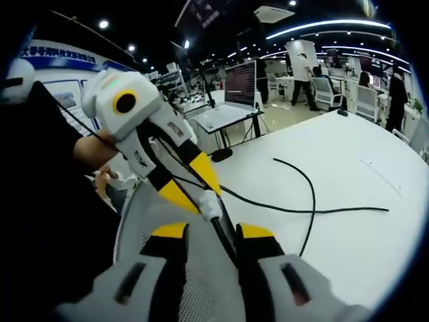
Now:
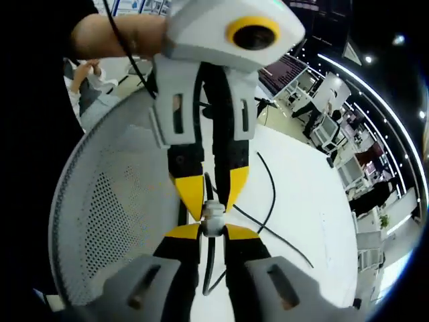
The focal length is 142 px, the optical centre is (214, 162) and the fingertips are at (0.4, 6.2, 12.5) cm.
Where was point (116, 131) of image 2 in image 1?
[143, 207]
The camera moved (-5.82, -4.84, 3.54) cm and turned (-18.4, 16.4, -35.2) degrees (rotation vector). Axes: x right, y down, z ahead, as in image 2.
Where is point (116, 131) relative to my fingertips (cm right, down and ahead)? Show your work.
Same point in image 1: (143, 207)
Lens distortion: too large to triangulate
Depth ≈ 13.1 cm
Right of the camera ≈ -11.2 cm
Down from the camera ≈ -3.5 cm
From the fingertips = (right, down, depth) - fingertips = (-11.2, -3.5, 13.1) - (0.4, 6.2, 12.5) = (-11.6, -9.7, 0.6) cm
Between the fingers? no
